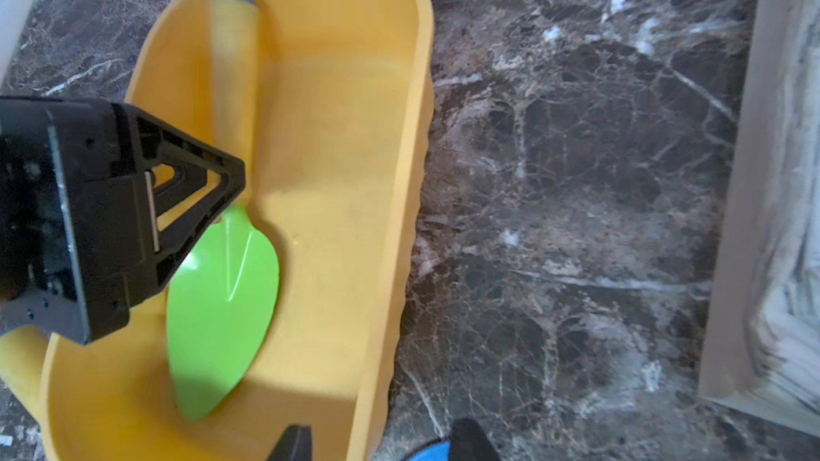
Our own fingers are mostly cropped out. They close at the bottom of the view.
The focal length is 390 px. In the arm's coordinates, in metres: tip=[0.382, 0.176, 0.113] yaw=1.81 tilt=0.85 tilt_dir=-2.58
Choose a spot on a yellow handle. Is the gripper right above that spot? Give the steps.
Yellow handle: pixel (235, 13)
Going straight down, the gripper lands at: (445, 409)
Offset right in the image ≈ -0.093 m
Offset up in the image ≈ 0.188 m
Image right, in the arm's axes = (cos(yaw), sin(yaw)) = (cos(1.81), sin(1.81)) = (-0.237, 0.972)
Image up, in the arm's axes = (-sin(yaw), cos(yaw)) = (-0.972, -0.237)
Move = offset right · image right + offset up · image up = -0.093 · (-0.237, 0.972) + 0.188 · (-0.972, -0.237) = (-0.161, -0.135) m
New position = tip + move = (0.382, 0.176) + (-0.161, -0.135) = (0.221, 0.041) m
Distance to move = √((-0.161)² + (-0.135)²) = 0.210 m
Lined up (within 0.02 m)? 0.210 ≥ 0.02, so no
